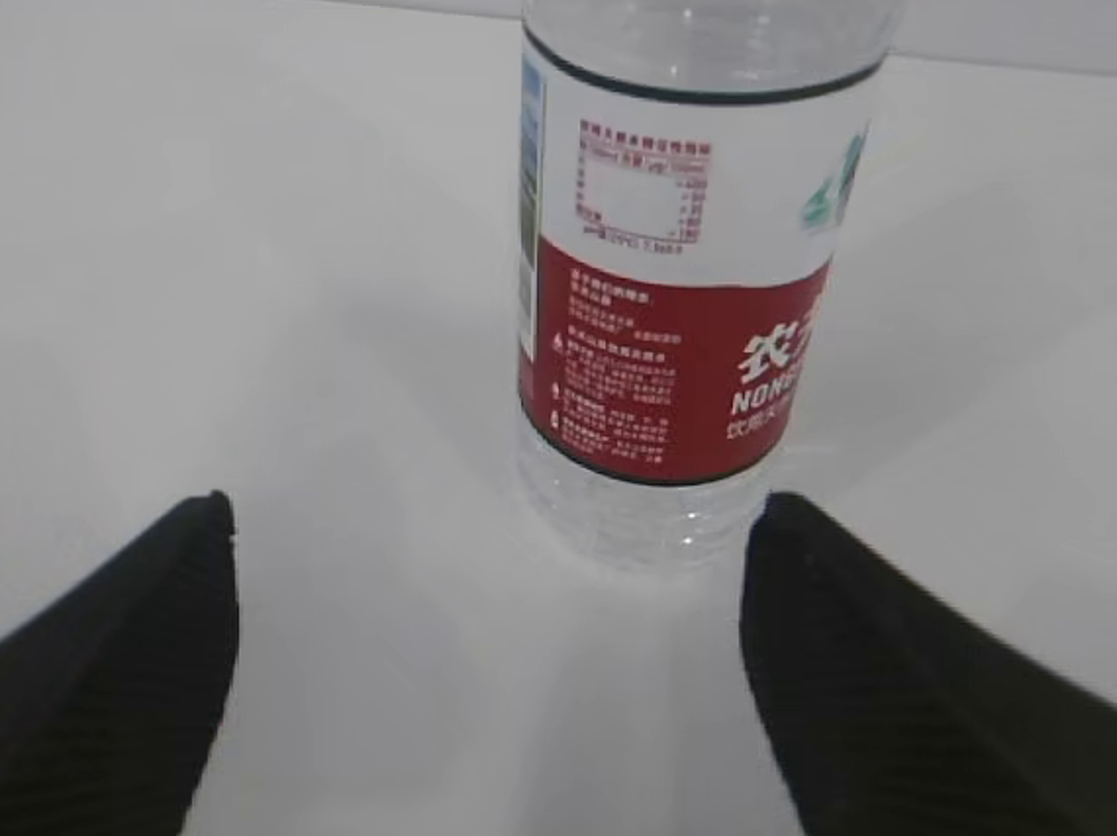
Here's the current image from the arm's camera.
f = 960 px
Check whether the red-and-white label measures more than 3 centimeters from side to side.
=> yes
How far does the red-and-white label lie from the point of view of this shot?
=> 16.1 centimeters
